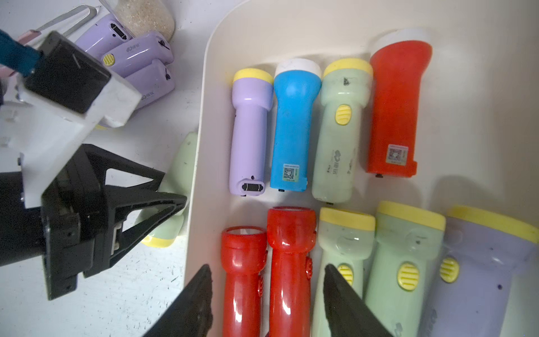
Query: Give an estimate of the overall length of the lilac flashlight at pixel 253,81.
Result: Approximately 11.7 centimeters
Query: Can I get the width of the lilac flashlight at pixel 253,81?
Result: Approximately 3.4 centimeters
